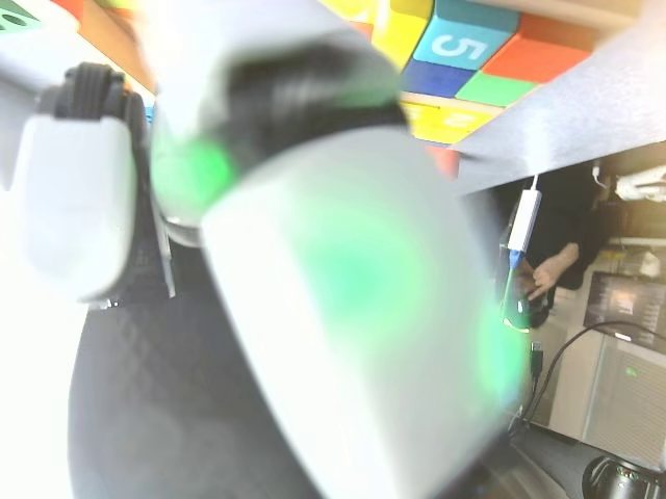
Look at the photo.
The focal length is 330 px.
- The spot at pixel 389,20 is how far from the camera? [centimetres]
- It's roughly 11.3 centimetres from the lens.
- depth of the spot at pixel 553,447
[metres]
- 0.470 metres, roughly.
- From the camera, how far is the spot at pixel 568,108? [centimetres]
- It's 23.8 centimetres away.
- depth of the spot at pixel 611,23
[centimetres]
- It's 10.6 centimetres away.
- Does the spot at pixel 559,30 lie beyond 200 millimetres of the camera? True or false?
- false
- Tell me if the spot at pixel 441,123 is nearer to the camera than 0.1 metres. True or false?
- false
